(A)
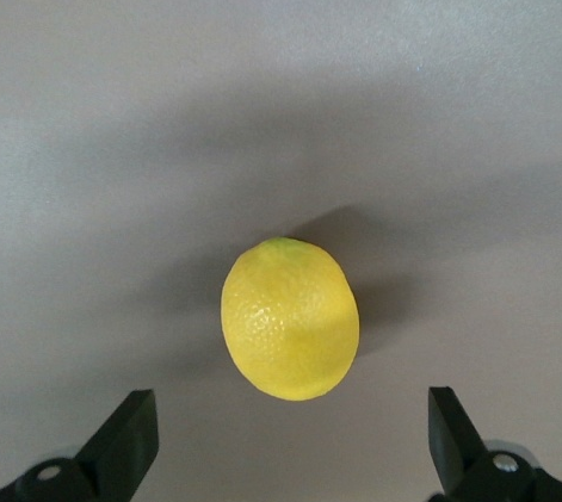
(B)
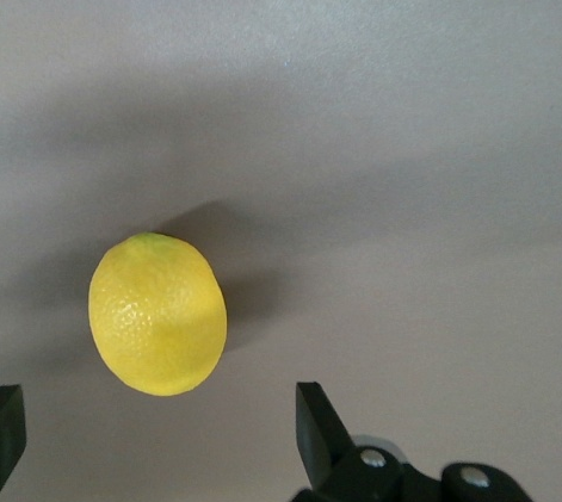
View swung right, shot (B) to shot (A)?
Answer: No.
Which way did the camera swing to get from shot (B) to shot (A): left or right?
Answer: Left.
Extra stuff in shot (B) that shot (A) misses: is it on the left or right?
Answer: Right.
